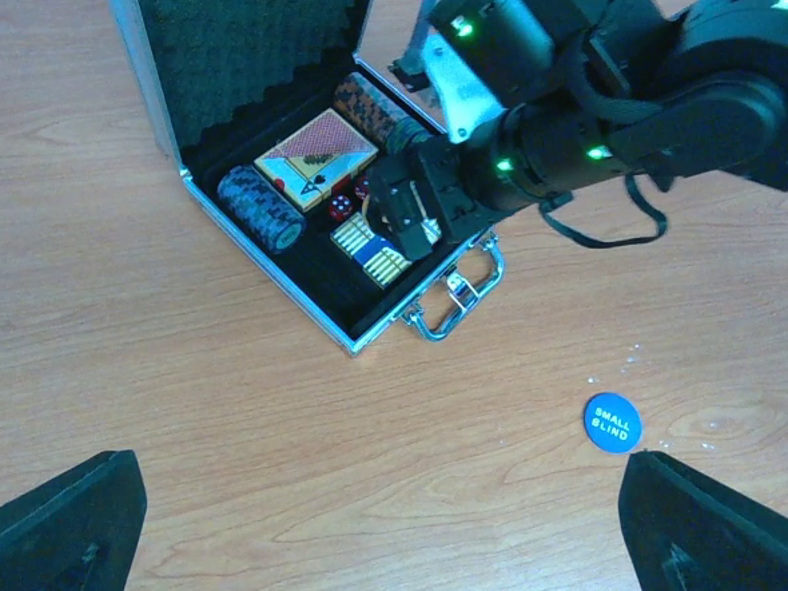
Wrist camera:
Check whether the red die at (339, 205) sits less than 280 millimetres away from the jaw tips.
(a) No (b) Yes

(a)

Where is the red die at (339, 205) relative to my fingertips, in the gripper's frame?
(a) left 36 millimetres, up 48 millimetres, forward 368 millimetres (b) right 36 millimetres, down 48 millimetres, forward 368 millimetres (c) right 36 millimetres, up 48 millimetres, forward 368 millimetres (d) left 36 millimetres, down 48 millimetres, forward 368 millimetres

(d)

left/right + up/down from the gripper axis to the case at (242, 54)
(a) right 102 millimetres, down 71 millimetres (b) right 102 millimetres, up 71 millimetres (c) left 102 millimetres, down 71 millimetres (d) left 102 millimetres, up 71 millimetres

(d)

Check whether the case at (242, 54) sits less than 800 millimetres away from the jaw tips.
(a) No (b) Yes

(b)

